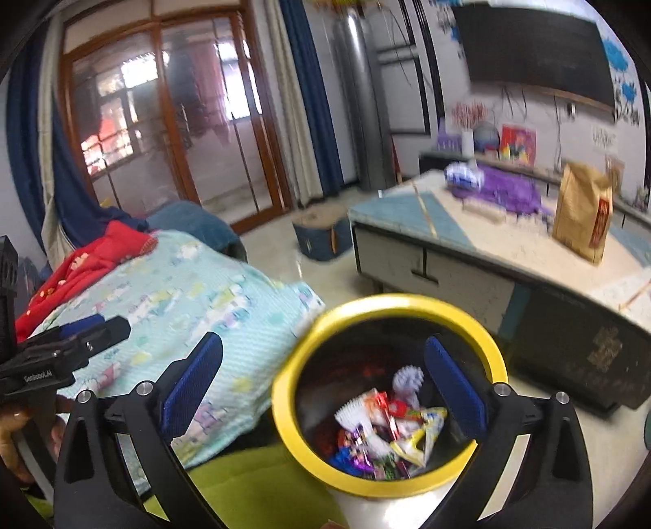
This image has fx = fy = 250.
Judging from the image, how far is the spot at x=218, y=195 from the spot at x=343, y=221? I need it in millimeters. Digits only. 1204
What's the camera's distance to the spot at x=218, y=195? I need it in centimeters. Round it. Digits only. 194
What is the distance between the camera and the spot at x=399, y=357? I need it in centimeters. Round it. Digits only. 38
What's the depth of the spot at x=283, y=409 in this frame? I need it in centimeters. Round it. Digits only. 24
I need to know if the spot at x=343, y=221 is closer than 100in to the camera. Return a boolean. true
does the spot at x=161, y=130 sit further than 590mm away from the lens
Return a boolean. true
